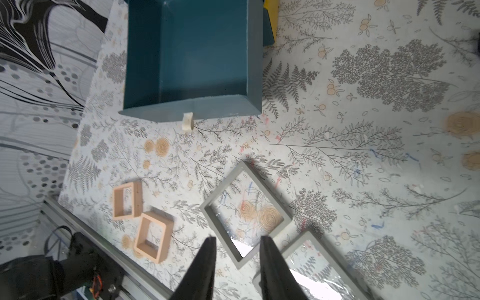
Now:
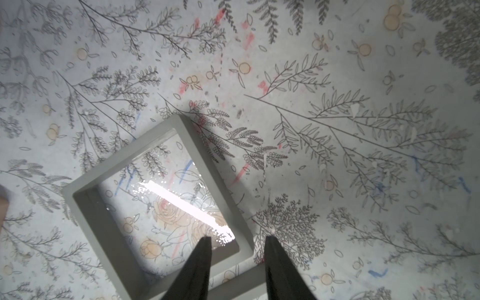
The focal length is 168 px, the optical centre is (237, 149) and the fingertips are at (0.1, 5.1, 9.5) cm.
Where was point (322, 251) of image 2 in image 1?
[336, 217]
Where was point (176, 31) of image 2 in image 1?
[235, 127]
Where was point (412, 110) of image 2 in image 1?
[359, 126]
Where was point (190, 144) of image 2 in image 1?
[249, 172]
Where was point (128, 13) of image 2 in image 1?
[215, 126]
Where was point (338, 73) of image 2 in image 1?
[312, 121]
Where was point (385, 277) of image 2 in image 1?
[384, 227]
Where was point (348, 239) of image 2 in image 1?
[350, 206]
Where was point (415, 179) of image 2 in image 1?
[378, 161]
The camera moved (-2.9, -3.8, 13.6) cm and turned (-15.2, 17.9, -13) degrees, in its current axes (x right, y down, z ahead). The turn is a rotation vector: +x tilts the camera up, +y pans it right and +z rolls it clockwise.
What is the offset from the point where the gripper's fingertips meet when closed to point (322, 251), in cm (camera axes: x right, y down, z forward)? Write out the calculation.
In image 1: (336, 217)
Lens distortion: small
With the camera's turn undone = (336, 217) rotated by (15.2, -17.9, 13) degrees = (261, 176)
Disparity in y = 176 − 251 = -75 px
Pixels from centre = 176 − 149 = 27 px
Depth = (focal length × move down − pixels from centre × move ahead) / disparity = (168 × (-3.8) − 27 × 13.6) / (-75) = (-638.4 − 367.2) / (-75) = -1005.6 / (-75) = 13.4 cm
Right of the camera ≈ 6.8 cm
Down from the camera ≈ 7.6 cm
Offset = (right, down, depth) − fingertips = (6.8, 7.6, 13.4) − (0.1, 5.1, 9.5) = (6.7, 2.5, 3.9) cm
Would the fingertips close on that exact spot? no
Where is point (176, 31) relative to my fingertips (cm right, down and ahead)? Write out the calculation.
In image 1: (235, 127)
Lens distortion: small, but non-square pixels can throw off triangulation
Depth ≈ 13.1 cm
Right of the camera ≈ -4.8 cm
Down from the camera ≈ -8.6 cm
Offset = (right, down, depth) − fingertips = (-4.8, -8.6, 13.1) − (0.1, 5.1, 9.5) = (-4.9, -13.7, 3.6) cm
Would the fingertips close on that exact spot? no
